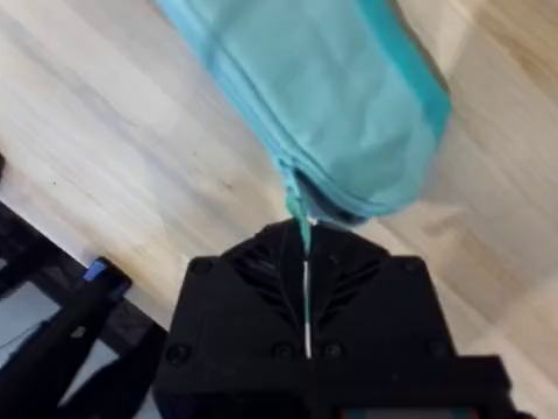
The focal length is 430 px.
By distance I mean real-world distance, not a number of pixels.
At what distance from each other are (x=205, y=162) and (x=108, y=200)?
12.8cm

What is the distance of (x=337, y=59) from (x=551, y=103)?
0.422 ft

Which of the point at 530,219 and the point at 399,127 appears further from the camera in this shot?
the point at 530,219

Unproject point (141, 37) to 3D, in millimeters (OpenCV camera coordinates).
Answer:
(-97, -121, 303)

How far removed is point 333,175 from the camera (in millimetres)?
212

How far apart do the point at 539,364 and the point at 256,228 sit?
0.258 m

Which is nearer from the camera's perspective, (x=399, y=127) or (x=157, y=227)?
(x=399, y=127)

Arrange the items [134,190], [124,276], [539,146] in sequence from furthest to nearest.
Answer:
[124,276] > [134,190] > [539,146]

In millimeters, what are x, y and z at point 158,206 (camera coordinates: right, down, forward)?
(-109, -3, 395)

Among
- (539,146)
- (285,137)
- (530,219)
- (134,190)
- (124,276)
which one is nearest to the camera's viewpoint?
(285,137)

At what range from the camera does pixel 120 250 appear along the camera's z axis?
456mm

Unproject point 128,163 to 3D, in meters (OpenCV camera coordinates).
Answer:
(-0.131, -0.040, 0.378)

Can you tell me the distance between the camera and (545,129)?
0.237m

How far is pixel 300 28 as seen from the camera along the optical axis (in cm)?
18.9

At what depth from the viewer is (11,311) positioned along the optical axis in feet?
5.355

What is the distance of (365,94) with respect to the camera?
0.673ft

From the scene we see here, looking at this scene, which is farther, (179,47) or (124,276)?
(124,276)

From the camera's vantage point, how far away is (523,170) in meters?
0.254

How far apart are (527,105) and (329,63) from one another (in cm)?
12.4

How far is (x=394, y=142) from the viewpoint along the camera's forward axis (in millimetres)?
215

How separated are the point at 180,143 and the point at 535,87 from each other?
250mm

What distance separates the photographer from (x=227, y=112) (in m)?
0.311

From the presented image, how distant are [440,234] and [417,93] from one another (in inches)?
4.84
